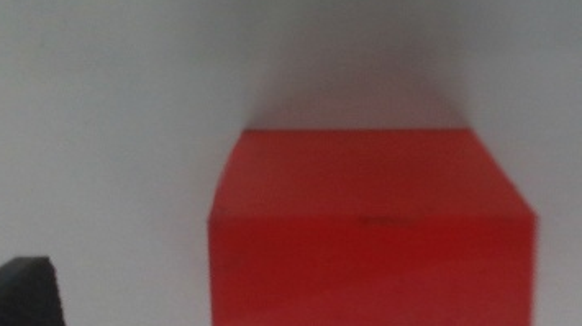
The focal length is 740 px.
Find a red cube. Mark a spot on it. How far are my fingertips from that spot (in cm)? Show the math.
Where the fingertips would meet: at (351, 298), depth: about 11.9 cm
Red cube: at (368, 264), depth: about 10.8 cm
Forward = object depth - fingertip depth = 10.8 - 11.9 = -1.1 cm
Right of the fingertips: about 0.2 cm
Down from the fingertips: about -0.7 cm
Total distance = sqrt(forward^2 + right^2 + down^2) = sqrt((-1.1)^2 + 0.2^2 + (-0.7)^2) = 1.3 cm
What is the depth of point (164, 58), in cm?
15.1
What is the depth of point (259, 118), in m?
0.15
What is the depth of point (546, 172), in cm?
15.5
